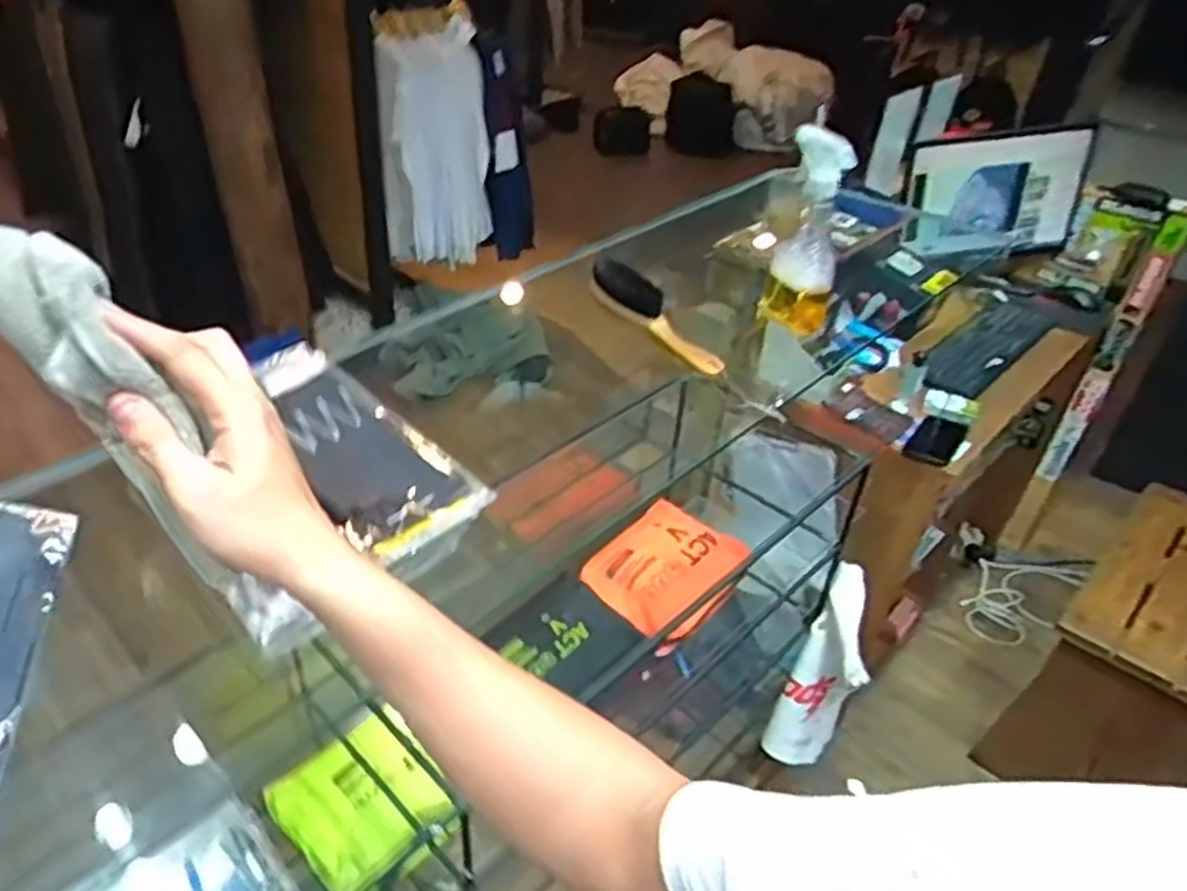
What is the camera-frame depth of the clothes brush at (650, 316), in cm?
93.0
